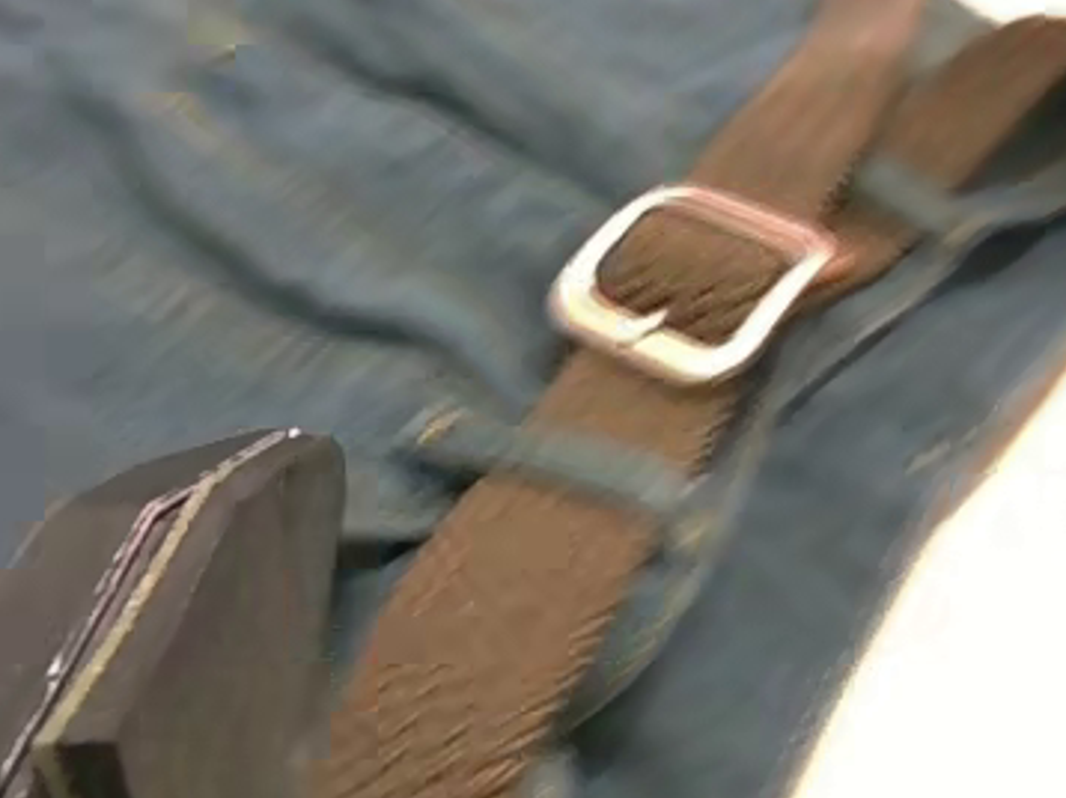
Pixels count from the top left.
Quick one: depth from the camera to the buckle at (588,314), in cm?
23.7 centimeters.
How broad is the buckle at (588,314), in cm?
4.5 centimeters.
